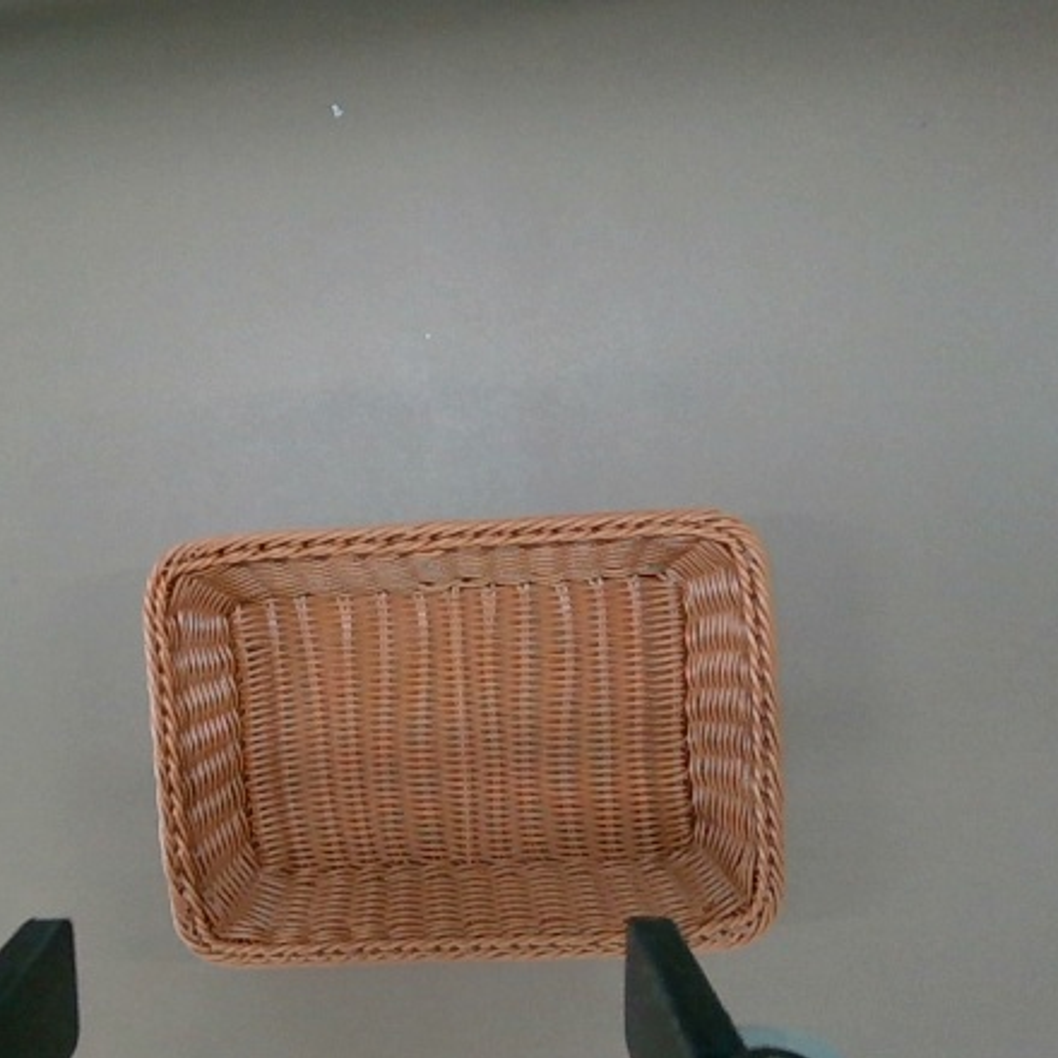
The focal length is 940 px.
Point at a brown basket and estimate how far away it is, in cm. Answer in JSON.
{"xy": [455, 739], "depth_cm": 57.7}
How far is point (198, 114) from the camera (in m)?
0.571
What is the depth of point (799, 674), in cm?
56.7
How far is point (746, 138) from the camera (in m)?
0.552
